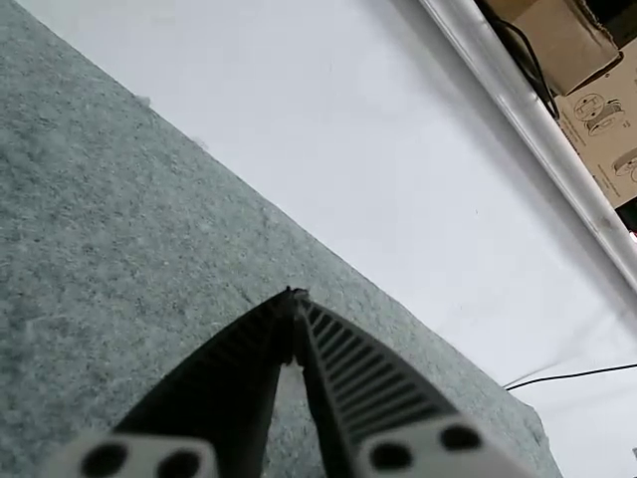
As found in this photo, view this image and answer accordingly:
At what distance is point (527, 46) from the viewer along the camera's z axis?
0.391 metres

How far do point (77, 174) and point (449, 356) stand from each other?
0.501 metres

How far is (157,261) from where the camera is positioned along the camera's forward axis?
29.9cm

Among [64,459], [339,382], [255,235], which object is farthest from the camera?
[255,235]

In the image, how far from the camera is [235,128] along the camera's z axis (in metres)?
0.439

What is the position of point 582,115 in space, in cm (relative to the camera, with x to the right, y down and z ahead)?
(29.0, -13.7, 49.1)

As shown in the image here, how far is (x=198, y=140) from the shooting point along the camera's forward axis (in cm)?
44.3

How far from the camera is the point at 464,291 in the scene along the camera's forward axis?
1.937 ft

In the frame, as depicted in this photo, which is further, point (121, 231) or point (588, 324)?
point (588, 324)

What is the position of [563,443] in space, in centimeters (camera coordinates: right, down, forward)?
(45.6, 37.4, 82.9)

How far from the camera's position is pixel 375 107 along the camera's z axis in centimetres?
43.8

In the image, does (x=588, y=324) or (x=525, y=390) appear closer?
(x=588, y=324)

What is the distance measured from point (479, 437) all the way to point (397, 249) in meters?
0.471

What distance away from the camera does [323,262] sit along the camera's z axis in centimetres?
49.2

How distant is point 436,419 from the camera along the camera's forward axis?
3.20 inches

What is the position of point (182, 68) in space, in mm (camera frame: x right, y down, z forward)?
(-120, -154, 404)

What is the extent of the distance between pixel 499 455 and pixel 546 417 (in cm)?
83.7

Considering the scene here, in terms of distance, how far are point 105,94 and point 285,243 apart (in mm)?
206

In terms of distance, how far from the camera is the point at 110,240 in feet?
0.918

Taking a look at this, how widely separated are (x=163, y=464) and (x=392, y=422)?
0.130 feet

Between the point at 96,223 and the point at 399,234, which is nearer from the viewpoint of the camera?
the point at 96,223

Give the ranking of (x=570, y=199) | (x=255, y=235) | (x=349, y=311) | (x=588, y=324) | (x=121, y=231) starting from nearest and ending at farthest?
(x=121, y=231), (x=255, y=235), (x=349, y=311), (x=570, y=199), (x=588, y=324)

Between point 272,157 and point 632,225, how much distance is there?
0.461m
